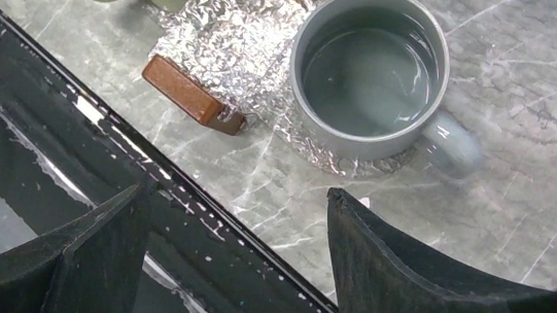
Query: Would lining up on the small brown block @ (162,73) mean heading right? Yes or no?
Result: No.
